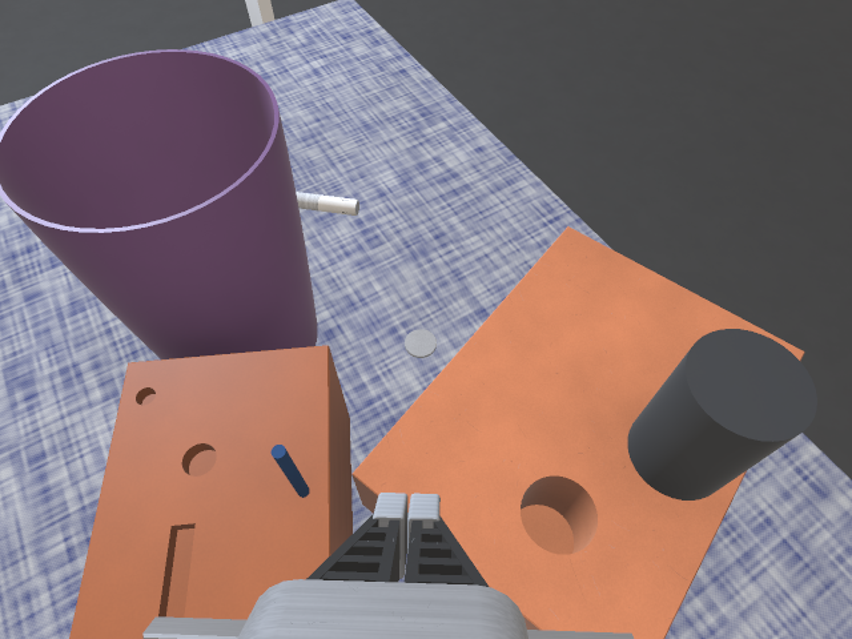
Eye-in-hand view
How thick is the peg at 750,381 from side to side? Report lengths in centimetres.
4cm
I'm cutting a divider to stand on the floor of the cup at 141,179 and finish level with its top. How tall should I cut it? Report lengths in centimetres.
14cm
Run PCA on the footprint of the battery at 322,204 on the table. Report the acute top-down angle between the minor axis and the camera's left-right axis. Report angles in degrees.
80°
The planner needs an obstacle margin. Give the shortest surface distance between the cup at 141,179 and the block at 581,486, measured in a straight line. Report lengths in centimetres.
7cm
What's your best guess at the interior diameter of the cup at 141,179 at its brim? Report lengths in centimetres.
10cm
